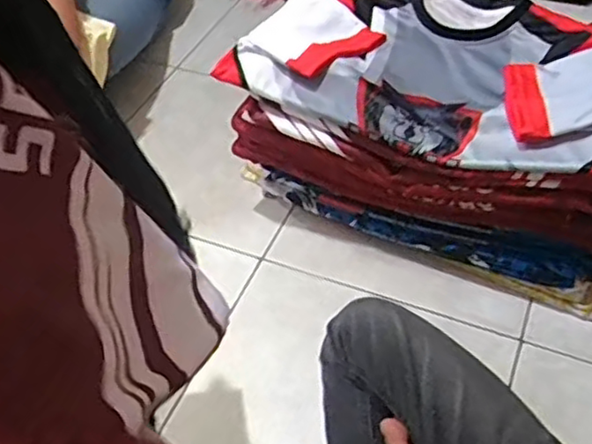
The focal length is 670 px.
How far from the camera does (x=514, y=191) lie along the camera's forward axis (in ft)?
2.635

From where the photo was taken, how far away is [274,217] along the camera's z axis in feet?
3.541

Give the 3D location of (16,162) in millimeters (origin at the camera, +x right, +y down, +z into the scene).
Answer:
(-151, -32, 363)

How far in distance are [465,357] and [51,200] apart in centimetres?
53.4

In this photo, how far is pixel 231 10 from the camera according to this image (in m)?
1.499

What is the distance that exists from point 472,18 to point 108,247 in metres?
0.722

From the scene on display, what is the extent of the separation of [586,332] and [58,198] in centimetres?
73.2

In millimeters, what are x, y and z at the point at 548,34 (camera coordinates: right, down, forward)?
(343, -254, 892)

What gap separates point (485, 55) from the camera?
0.922m

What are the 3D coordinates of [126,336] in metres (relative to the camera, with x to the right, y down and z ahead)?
(-0.102, 0.069, 0.407)

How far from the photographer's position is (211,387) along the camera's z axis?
912mm

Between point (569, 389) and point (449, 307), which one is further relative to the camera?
point (449, 307)

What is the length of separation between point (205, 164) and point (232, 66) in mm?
259

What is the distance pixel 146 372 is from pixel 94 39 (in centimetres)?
82.2

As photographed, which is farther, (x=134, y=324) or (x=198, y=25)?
(x=198, y=25)

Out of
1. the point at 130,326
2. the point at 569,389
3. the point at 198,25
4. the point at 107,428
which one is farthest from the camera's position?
the point at 198,25

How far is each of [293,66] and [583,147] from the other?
39.5cm

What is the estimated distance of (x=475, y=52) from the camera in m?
0.927

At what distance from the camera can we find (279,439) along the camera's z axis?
848mm

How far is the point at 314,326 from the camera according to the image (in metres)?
0.936

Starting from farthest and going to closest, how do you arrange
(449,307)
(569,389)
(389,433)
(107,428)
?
(449,307) > (569,389) > (389,433) > (107,428)

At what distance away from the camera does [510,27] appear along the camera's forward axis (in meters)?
0.901

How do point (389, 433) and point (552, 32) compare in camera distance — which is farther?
point (552, 32)
